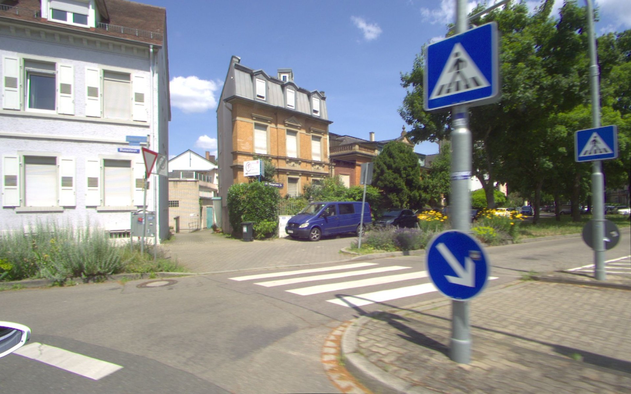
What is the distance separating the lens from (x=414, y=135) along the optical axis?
19523mm

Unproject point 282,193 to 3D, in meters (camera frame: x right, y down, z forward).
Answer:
(-2.02, -0.53, 19.70)

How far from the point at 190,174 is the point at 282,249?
118 ft

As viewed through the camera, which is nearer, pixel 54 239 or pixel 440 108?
pixel 440 108

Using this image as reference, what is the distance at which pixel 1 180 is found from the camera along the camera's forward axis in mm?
12024

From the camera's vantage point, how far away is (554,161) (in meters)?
21.7

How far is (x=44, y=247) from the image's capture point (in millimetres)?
7873

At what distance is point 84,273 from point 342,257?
684 cm

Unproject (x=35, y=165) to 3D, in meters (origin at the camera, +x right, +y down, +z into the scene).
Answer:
(-10.96, -1.40, 12.62)

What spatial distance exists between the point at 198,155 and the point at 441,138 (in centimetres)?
5909

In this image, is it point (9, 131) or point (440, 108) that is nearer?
point (440, 108)

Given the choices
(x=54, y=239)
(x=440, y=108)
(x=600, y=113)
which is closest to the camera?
(x=440, y=108)

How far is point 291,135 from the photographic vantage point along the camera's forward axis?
896 inches

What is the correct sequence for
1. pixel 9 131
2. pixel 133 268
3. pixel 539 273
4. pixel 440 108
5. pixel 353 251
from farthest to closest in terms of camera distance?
pixel 9 131
pixel 353 251
pixel 133 268
pixel 539 273
pixel 440 108

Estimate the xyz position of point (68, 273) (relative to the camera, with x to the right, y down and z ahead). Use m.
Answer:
(-5.39, 1.48, 7.04)

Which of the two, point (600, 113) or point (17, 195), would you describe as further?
point (600, 113)

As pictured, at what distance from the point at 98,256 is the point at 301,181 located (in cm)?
1665

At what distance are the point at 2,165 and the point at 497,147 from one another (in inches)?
846

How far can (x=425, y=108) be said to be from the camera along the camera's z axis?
2.79m

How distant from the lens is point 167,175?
30.7 feet

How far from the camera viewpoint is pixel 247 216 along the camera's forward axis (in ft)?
52.2

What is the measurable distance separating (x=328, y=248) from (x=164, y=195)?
1134cm

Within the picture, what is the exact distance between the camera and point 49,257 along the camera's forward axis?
7016 mm
